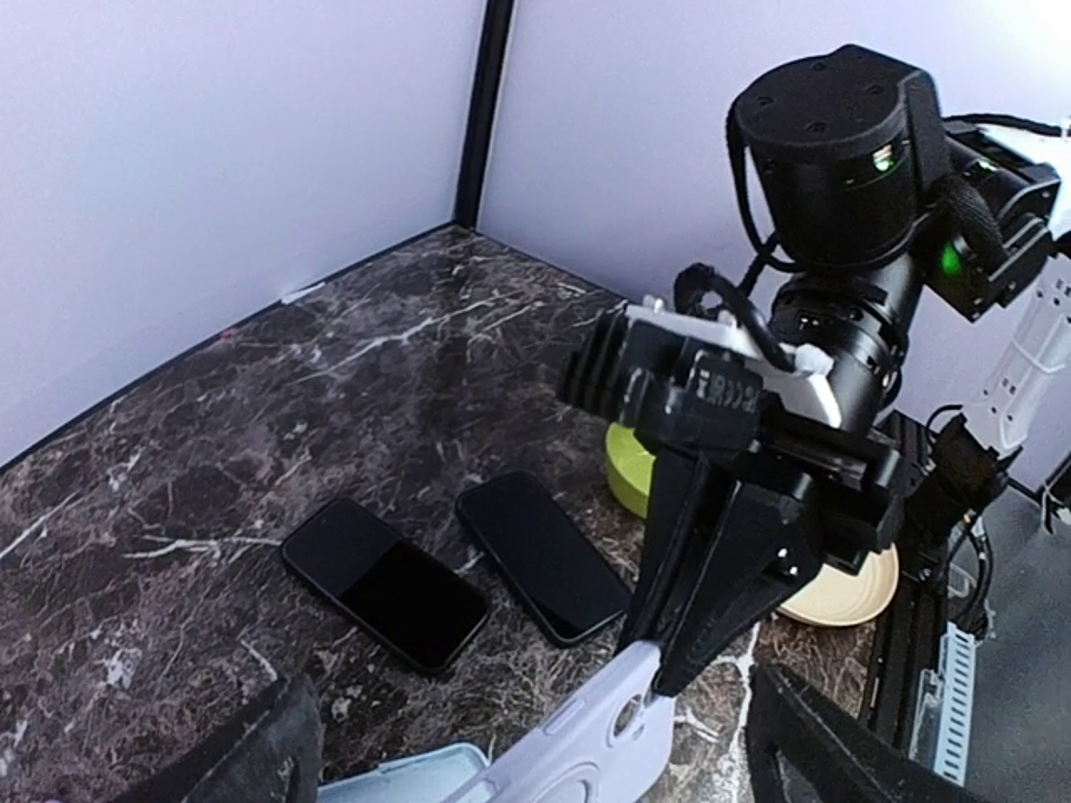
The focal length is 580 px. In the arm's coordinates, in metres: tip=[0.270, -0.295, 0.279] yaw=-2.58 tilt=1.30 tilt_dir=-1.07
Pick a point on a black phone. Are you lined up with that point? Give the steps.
Black phone: at (414, 606)
Spot straight below the gripper: (495, 779)
Gap right in the image ≈ -0.037 m
Gap up in the image ≈ 0.161 m
Image right, in the arm's axes = (cos(yaw), sin(yaw)) = (cos(-2.58), sin(-2.58)) = (-0.846, -0.533)
Image up, in the arm's axes = (-sin(yaw), cos(yaw)) = (0.533, -0.846)
Move = gap right * image right + gap up * image up = -0.037 * (-0.846, -0.533) + 0.161 * (0.533, -0.846) = (0.117, -0.116) m
Goal = tip + move = (0.270, -0.295) + (0.117, -0.116) = (0.387, -0.411) m
Length of the move = sqrt(0.117^2 + (-0.116)^2) = 0.165 m
Lined up (within 0.02 m)? 0.165 >= 0.02, so no
